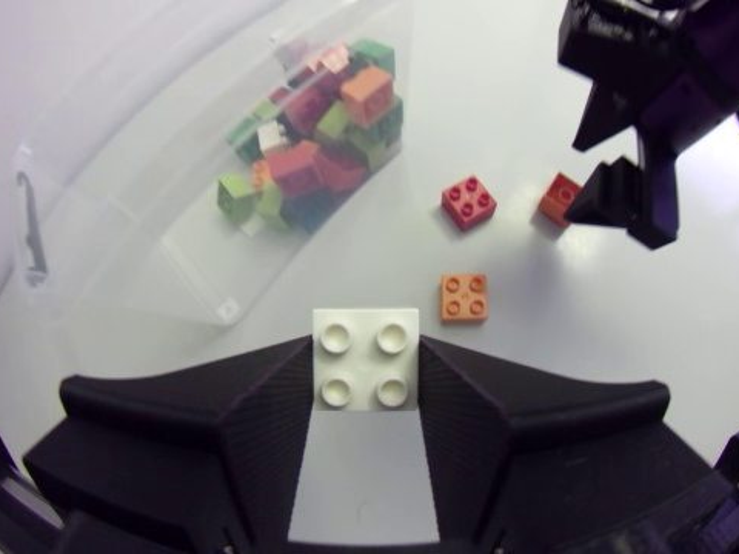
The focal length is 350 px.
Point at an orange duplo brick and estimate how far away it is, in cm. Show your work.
Location: (462, 285)
Opposite edges: (464, 274), (464, 322)
Apparent size = 322 - 274 = 48 px
True size ≈ 3.3 cm
Distance = focal length * true size / apparent size = 350 * 3.3 / 48 = 24.1 cm
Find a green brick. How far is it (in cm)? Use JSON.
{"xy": [236, 193], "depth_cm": 17.1}
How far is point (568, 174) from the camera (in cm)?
26.9
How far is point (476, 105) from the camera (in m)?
0.31
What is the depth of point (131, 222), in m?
0.11
